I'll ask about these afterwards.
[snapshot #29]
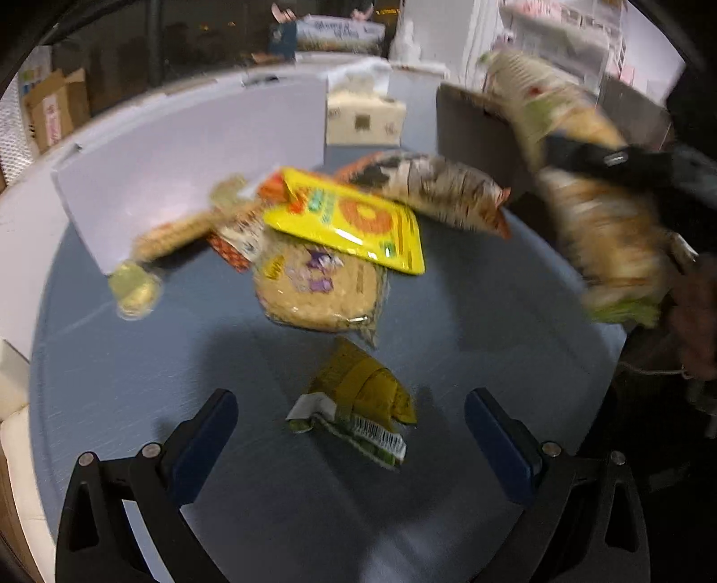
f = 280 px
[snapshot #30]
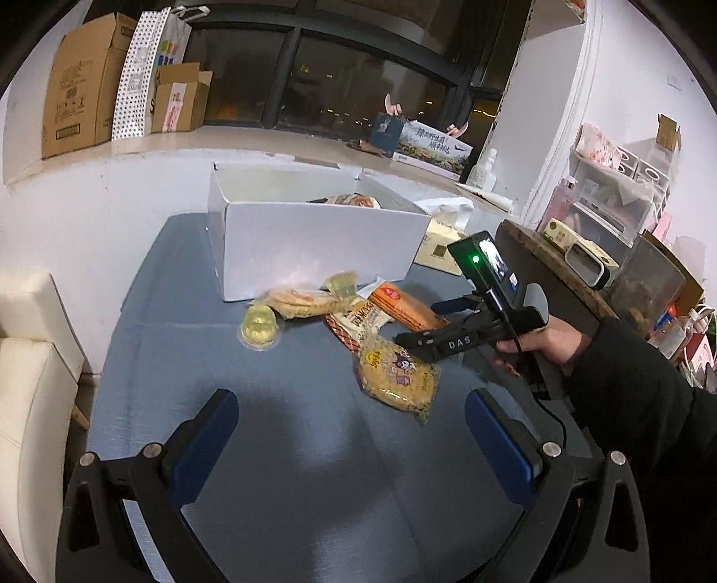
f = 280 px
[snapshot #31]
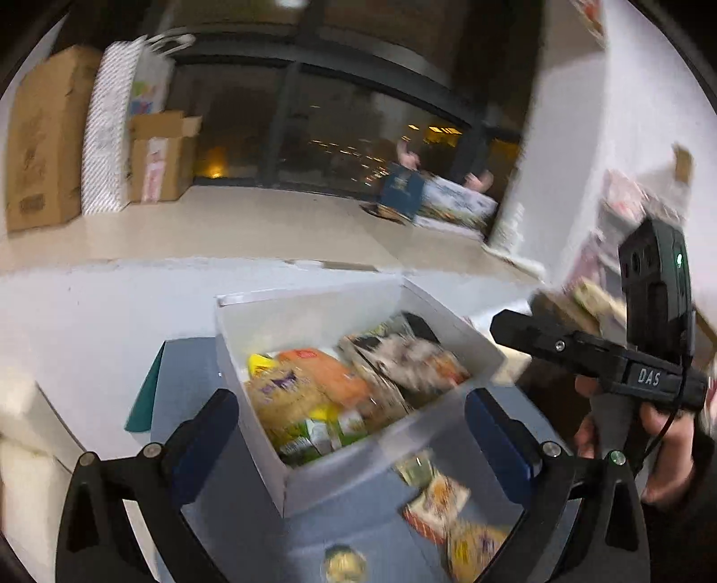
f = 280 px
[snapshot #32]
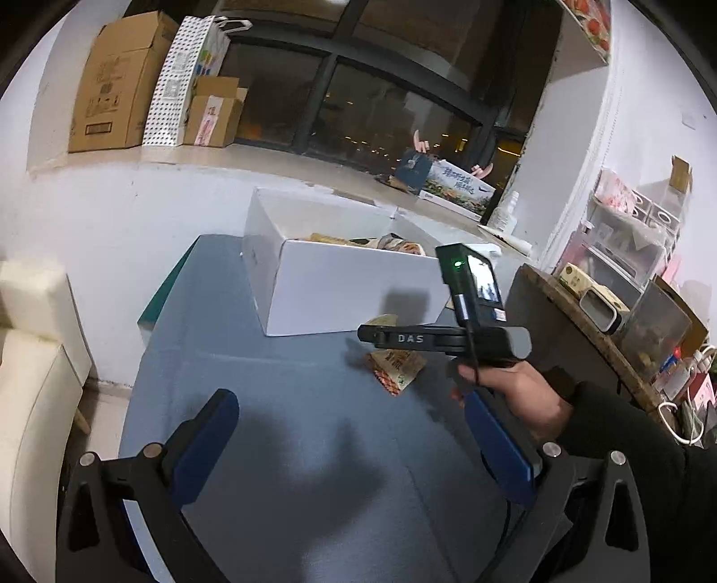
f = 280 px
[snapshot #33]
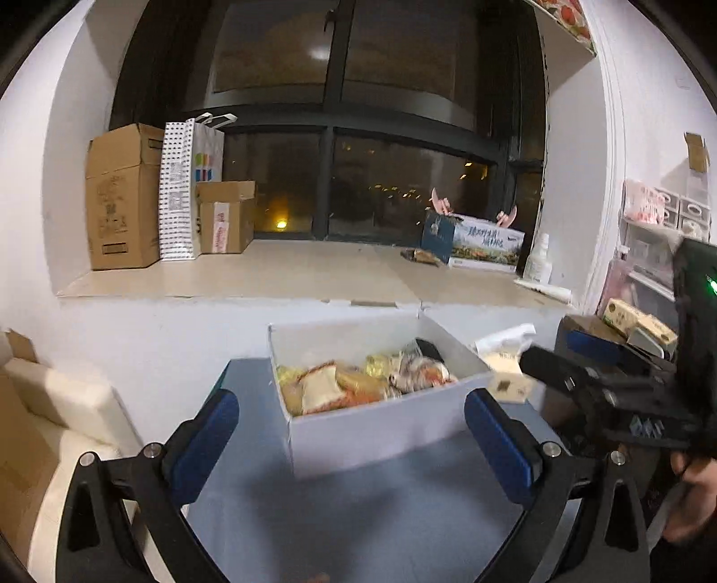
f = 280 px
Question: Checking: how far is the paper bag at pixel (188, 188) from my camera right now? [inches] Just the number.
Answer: 22.8

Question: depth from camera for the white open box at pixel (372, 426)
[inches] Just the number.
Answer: 11.3

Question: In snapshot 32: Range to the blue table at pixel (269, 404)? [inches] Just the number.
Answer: 9.2

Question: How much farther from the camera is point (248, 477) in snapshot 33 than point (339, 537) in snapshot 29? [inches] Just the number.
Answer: 7.1

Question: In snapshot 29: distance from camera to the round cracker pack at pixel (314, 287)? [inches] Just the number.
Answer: 6.6

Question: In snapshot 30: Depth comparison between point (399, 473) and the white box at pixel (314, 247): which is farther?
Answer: white box at pixel (314, 247)

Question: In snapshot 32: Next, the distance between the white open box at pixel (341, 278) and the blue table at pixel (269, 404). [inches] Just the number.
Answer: 5.9

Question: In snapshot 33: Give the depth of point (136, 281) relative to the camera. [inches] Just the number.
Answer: 19.4

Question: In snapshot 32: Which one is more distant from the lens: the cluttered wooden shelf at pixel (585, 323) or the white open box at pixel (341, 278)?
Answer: cluttered wooden shelf

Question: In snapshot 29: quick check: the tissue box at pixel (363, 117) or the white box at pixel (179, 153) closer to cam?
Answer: white box

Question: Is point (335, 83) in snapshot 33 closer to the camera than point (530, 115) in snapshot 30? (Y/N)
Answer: N.

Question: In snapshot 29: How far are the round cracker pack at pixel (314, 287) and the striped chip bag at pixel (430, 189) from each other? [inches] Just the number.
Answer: 5.4

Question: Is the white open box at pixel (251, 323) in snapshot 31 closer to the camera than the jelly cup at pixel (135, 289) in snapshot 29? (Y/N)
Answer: N.

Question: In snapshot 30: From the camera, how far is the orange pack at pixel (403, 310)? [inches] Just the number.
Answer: 13.5

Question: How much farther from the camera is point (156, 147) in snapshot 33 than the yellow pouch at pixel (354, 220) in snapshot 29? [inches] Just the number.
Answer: 11.5

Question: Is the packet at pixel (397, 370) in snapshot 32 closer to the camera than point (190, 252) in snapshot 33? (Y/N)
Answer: Y.

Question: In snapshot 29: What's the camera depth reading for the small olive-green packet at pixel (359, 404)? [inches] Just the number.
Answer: 4.8

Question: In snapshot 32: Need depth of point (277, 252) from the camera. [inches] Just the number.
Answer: 10.0

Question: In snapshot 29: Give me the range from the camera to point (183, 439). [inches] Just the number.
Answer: 2.7

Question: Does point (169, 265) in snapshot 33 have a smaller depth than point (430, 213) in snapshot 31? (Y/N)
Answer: Y.

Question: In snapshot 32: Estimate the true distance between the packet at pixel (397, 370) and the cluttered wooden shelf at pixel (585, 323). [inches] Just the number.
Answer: 22.2

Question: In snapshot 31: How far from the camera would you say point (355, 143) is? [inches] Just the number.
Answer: 31.2

